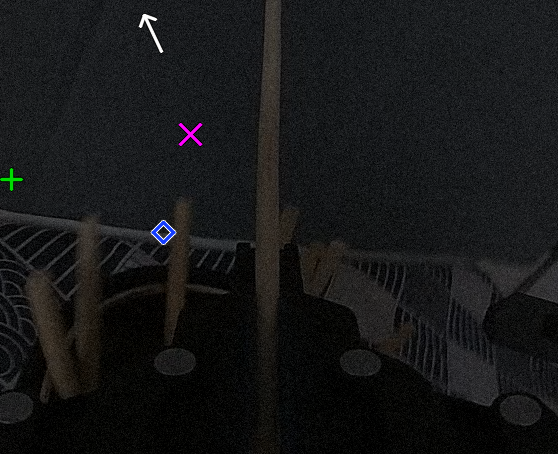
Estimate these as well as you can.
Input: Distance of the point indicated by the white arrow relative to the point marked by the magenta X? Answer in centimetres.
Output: 8.9
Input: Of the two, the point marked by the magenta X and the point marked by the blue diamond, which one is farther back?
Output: point marked by the blue diamond
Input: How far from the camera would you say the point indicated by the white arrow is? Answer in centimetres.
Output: 23.4
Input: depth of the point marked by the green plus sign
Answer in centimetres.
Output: 28.8
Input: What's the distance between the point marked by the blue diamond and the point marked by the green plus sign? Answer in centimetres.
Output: 12.4
